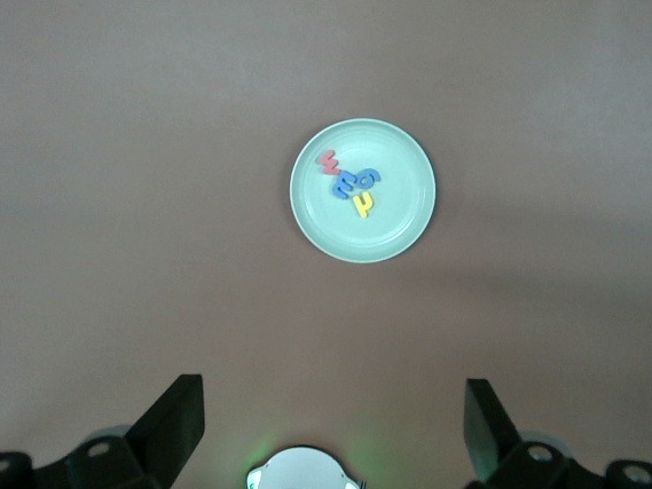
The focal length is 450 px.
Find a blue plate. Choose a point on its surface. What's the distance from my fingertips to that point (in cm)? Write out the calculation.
Where the fingertips would meet: at (335, 400), depth: about 16.4 cm
Blue plate: at (363, 187), depth: about 62.3 cm
Forward = object depth - fingertip depth = 62.3 - 16.4 = 45.9 cm
Right of the fingertips: about 1.1 cm
Down from the fingertips: about -12.6 cm
Distance = sqrt(forward^2 + right^2 + down^2) = sqrt(45.9^2 + 1.1^2 + (-12.6)^2) = 47.6 cm
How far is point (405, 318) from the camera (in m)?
0.677
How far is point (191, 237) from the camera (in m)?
0.654
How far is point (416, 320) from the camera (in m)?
0.677
